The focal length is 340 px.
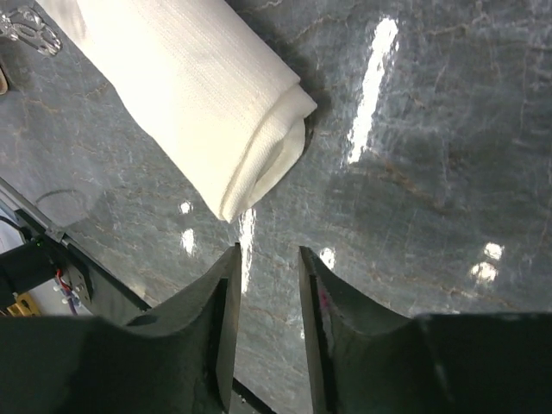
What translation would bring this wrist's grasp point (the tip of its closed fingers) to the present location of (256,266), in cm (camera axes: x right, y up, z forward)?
(-1.0, -1.8, 7.3)

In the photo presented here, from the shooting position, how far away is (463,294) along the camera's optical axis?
0.472 feet

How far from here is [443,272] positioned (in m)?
0.145

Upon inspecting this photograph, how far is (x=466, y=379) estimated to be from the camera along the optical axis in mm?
31

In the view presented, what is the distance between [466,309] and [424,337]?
0.134 meters

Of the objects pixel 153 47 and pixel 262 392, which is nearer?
pixel 153 47

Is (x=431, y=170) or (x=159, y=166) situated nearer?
(x=431, y=170)

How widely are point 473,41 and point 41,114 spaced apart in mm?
374

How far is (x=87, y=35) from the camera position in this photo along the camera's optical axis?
192mm

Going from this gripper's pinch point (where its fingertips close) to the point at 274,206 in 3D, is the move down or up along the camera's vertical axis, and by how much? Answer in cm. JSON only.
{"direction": "up", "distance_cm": 2.1}

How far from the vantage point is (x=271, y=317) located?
237 mm

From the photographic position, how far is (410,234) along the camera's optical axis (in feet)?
0.485

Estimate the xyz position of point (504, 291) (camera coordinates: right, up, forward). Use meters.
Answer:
(0.092, -0.033, 0.133)

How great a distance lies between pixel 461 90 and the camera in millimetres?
115

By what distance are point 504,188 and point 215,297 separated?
0.107 m

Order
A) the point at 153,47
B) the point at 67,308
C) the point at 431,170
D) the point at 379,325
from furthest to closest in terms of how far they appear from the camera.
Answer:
the point at 67,308 → the point at 153,47 → the point at 431,170 → the point at 379,325

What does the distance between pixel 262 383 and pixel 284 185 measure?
190mm

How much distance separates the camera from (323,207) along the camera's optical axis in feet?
0.559

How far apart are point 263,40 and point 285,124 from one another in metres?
0.046

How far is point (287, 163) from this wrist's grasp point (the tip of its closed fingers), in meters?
0.046

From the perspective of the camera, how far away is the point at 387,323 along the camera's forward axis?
69mm

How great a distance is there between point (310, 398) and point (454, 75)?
23.1cm

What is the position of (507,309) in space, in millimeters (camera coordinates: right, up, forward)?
(95, -41, 135)

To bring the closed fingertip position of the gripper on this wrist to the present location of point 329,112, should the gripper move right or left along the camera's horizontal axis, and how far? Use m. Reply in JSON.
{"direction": "right", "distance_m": 0.026}

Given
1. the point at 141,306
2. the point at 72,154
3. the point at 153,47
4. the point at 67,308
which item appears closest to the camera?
the point at 153,47

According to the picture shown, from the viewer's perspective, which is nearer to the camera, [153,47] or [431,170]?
[431,170]

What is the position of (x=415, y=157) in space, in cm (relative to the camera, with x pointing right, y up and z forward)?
(5.6, 2.0, 13.3)
